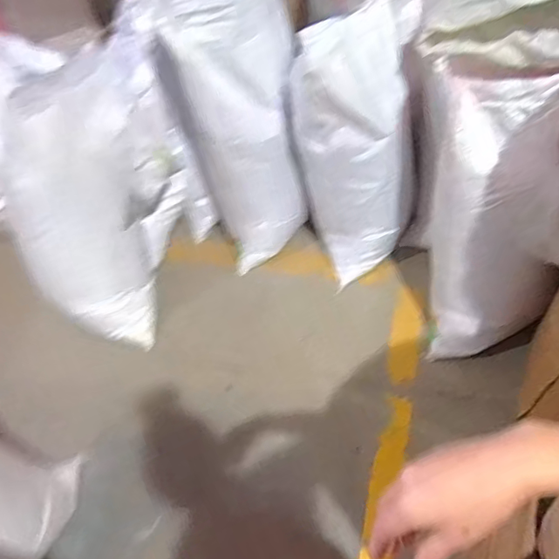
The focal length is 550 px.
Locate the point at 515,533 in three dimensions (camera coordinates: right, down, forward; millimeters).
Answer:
(420, 451, 949)

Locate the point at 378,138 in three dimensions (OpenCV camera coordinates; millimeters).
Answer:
(272, -388, 1546)

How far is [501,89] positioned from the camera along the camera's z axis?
1231mm

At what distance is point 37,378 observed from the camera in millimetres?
1710

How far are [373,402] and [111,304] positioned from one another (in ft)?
2.773

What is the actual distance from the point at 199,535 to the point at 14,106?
1.129 meters

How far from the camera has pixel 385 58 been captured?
1.554 metres

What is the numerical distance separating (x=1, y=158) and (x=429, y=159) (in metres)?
1.165

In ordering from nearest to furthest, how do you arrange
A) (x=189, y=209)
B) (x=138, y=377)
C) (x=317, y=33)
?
(x=317, y=33)
(x=138, y=377)
(x=189, y=209)

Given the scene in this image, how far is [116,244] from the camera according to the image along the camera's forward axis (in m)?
1.656

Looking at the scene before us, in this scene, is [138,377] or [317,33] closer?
[317,33]

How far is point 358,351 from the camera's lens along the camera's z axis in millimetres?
1715

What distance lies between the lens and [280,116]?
1.658 meters

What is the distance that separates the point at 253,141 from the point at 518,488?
4.803ft

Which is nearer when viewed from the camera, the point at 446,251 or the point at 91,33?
the point at 446,251

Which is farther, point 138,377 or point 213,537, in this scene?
point 138,377

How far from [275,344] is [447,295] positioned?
56.7 cm

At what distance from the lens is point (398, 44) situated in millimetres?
1594

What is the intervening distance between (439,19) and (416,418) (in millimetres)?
1049

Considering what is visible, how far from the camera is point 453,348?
164.8 centimetres

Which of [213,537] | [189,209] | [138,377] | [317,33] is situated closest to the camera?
[213,537]

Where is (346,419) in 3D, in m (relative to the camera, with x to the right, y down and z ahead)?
(0.190, 0.396, 1.546)

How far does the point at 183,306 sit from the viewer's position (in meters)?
1.845
